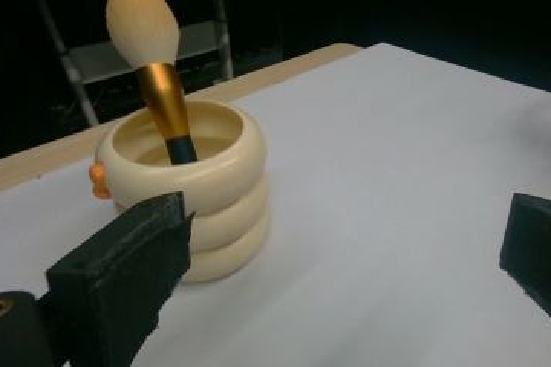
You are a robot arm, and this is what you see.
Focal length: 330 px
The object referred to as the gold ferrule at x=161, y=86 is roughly 4.5 cm long.
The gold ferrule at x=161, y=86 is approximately 2.2 cm in width.
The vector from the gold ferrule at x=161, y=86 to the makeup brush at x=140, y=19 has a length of 3.9 cm.
